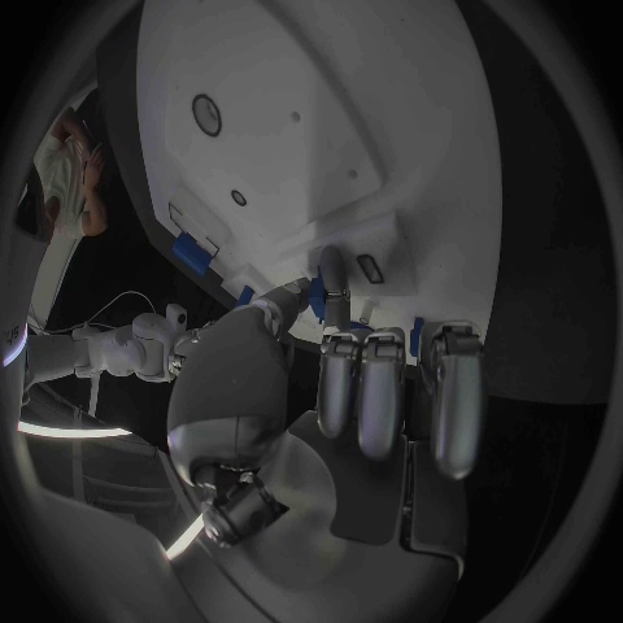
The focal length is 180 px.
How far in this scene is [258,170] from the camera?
83 millimetres

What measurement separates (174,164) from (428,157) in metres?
0.192

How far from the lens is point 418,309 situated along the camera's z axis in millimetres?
130

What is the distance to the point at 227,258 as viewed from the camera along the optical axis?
22.9 centimetres

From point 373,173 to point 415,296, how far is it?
0.289 feet

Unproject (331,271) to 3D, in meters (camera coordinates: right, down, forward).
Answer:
(0.012, -0.021, 0.111)

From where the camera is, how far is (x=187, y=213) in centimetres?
13.5

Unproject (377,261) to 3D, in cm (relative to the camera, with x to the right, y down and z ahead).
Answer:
(3.9, -2.5, 10.1)

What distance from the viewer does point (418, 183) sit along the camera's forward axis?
6.2 cm

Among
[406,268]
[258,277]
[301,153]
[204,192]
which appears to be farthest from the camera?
[258,277]

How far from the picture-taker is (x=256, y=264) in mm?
202

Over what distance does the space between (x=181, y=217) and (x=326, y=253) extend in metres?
0.158

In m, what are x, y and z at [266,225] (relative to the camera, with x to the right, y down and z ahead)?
(-0.035, -0.052, 0.120)

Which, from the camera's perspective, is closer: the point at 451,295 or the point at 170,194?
the point at 451,295

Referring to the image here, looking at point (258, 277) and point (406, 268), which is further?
point (258, 277)

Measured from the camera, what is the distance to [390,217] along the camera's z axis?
0.078m

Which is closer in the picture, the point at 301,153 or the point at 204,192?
the point at 301,153

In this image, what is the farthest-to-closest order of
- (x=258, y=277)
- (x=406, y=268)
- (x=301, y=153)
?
(x=258, y=277) > (x=406, y=268) > (x=301, y=153)

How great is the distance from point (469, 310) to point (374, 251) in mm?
84

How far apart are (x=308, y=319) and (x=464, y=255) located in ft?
0.772

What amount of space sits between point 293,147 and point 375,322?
15.7 cm

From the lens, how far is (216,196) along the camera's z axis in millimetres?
114

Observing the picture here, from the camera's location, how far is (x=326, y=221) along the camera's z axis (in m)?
0.106
